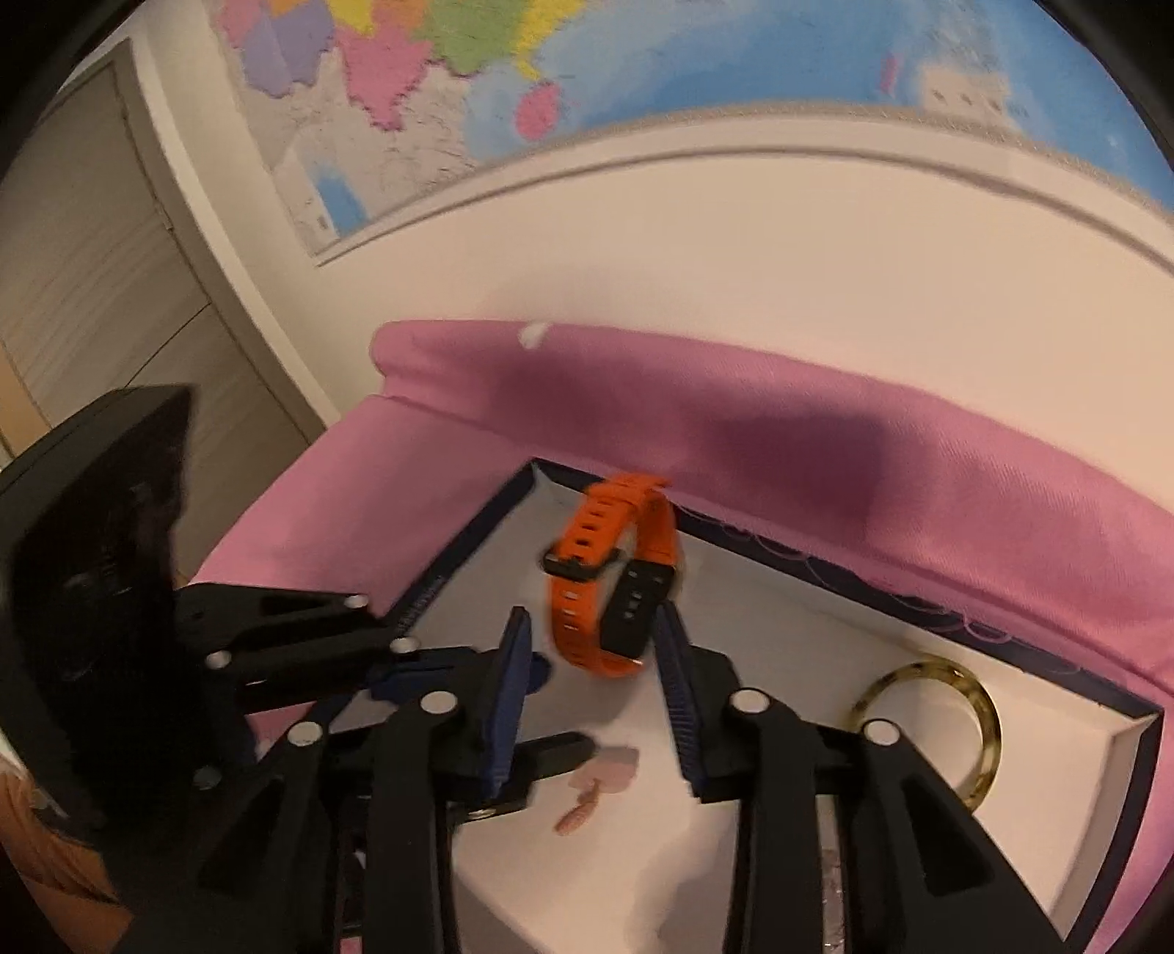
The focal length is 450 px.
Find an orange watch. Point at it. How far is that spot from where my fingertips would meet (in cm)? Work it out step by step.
Where the fingertips would meet: pixel (592, 631), depth ≈ 12.9 cm
Orange watch: pixel (617, 637), depth ≈ 15.8 cm
Ahead = object depth − fingertip depth = 15.8 − 12.9 = 2.9 cm
Right of the fingertips ≈ 0.9 cm
Down from the fingertips ≈ 1.0 cm
Total distance = √(ahead² + right² + down²) = √(2.9² + 0.9² + 1.0²) = 3.2 cm
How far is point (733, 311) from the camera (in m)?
0.19
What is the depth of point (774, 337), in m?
0.18
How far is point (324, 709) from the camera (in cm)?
15.5
